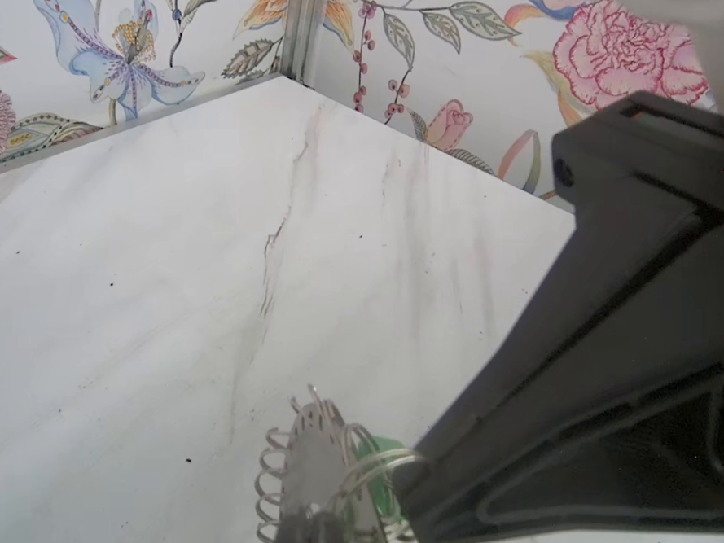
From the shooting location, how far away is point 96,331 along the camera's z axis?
13.94 inches

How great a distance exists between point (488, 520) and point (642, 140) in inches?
3.35

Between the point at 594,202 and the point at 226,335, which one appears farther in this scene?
the point at 226,335

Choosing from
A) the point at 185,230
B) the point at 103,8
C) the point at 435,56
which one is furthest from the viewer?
the point at 435,56

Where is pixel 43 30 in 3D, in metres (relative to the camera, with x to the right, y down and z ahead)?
(-0.293, -0.207, 0.464)

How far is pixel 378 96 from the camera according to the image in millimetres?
776

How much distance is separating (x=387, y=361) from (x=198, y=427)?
0.140m

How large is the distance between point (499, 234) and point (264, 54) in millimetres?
420

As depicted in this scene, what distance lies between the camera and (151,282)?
0.398 meters

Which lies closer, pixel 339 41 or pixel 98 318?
pixel 98 318

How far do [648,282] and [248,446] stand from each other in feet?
0.858

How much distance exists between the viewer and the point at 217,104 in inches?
24.94

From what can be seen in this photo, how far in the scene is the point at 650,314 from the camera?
10.5cm

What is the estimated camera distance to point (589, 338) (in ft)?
0.357

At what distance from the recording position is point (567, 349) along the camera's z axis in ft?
0.366

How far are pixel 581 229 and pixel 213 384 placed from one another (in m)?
0.276

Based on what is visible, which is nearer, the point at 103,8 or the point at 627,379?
the point at 627,379

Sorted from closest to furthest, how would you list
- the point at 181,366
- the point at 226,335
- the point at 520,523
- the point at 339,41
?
the point at 520,523 < the point at 181,366 < the point at 226,335 < the point at 339,41

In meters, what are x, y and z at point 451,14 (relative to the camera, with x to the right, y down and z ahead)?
(0.107, -0.300, 0.679)

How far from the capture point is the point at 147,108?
61.5 cm

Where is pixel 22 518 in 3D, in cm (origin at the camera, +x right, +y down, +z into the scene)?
(-16.9, 11.4, 26.2)

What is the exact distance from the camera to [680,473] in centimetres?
12.8

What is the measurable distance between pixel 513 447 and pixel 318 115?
612 millimetres
